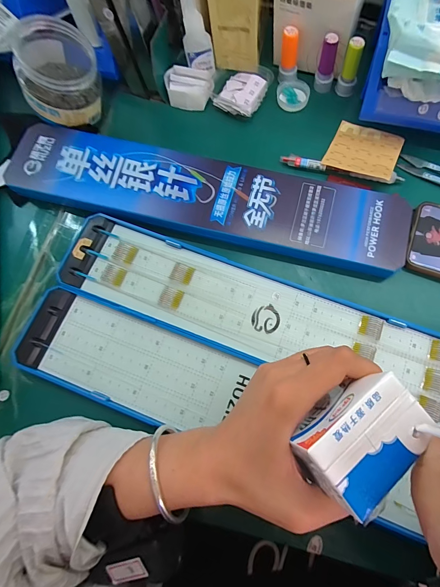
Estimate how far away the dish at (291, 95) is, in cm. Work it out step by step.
Endpoints: (276, 95), (309, 95)
Physical size ~ 4.2 cm
Size in pixels = 309 - 276 = 33 px
Focal length ~ 310 px
Distance = focal length * physical size / size in pixels = 310 * 4.2 / 33 = 39.5 cm
